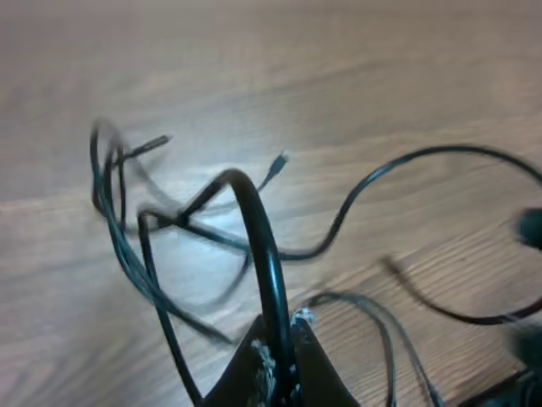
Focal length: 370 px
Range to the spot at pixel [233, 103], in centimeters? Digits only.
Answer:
46.5
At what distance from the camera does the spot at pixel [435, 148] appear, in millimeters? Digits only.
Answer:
542
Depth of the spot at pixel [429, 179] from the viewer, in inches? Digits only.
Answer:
20.7
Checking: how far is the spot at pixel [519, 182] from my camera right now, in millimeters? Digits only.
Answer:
577
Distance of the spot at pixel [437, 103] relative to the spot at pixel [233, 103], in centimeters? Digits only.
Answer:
32.6
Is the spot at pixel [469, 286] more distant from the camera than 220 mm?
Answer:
yes
